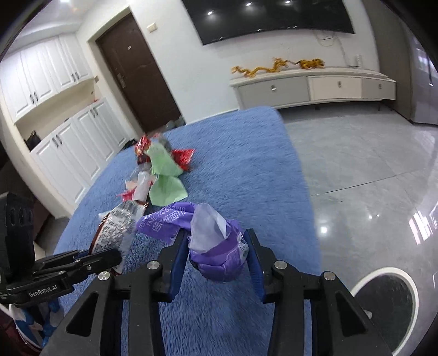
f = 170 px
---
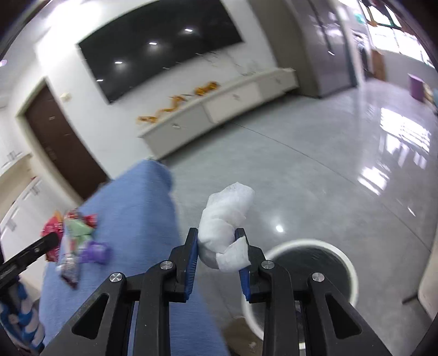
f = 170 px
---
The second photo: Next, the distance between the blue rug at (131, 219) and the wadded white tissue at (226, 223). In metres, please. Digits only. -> 0.26
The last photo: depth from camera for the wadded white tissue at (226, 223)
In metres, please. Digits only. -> 0.12
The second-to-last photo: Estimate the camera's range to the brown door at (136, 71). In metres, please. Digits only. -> 1.69
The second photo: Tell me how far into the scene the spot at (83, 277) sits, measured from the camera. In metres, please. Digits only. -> 0.23
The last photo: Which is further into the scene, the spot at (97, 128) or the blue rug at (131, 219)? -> spot at (97, 128)
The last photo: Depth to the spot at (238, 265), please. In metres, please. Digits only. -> 0.08
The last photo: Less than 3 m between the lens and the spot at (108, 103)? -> Yes.
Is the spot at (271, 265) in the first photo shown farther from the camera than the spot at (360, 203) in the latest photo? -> No.
